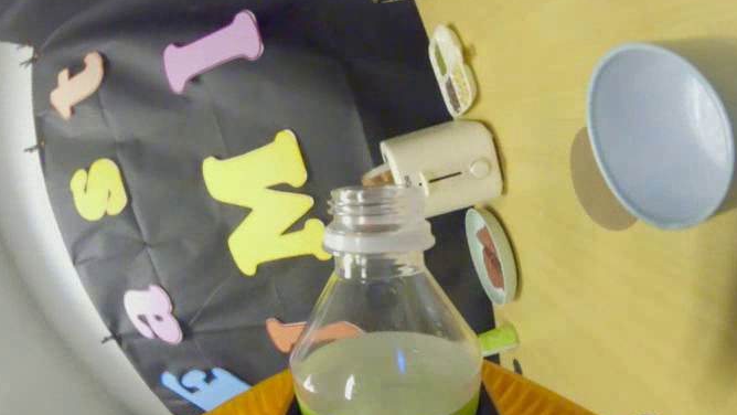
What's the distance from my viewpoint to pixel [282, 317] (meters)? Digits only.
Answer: 0.862
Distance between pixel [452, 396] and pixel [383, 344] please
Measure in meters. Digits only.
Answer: 0.028
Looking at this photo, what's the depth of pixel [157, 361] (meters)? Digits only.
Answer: 0.966
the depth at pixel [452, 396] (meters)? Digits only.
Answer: 0.085
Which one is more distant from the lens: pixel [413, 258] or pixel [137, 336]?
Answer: pixel [137, 336]
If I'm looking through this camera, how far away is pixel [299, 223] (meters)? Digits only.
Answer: 0.807
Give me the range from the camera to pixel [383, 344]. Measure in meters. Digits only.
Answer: 0.089
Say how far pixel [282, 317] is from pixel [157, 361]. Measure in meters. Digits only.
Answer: 0.610
